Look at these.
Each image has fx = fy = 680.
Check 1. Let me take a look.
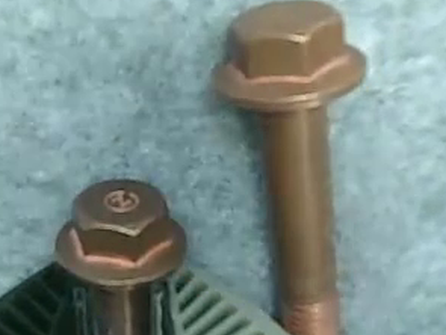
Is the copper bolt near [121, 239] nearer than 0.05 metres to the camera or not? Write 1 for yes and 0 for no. 0
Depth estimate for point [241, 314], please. 0.104 metres
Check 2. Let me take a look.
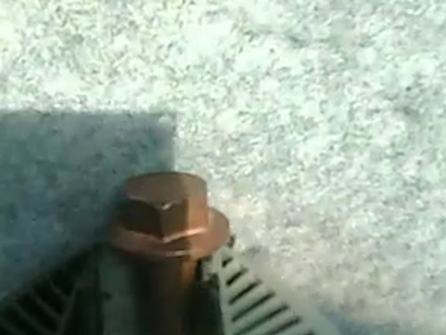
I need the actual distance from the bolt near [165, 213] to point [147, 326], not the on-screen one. 0.023 metres
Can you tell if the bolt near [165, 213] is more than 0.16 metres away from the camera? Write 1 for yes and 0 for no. 0
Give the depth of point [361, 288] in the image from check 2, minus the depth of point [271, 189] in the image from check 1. 0.030 metres
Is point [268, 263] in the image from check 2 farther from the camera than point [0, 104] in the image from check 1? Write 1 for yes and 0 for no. 1
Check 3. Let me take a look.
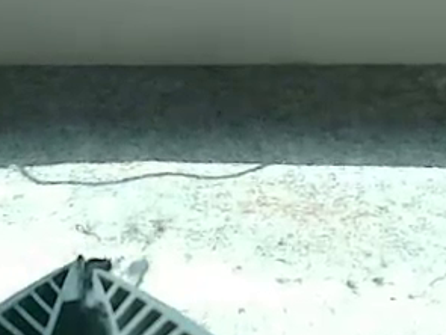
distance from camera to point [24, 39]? 0.501 metres
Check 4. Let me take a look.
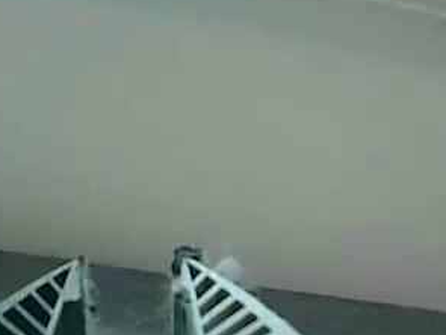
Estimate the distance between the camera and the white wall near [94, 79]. 0.471 metres
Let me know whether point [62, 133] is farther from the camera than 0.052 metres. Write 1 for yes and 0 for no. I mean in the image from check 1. 1
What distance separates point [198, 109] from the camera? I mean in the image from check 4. 0.495 metres
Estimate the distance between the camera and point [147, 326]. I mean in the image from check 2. 0.119 metres
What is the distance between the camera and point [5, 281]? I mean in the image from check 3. 0.336 metres
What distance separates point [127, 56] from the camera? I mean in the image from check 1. 0.101 metres
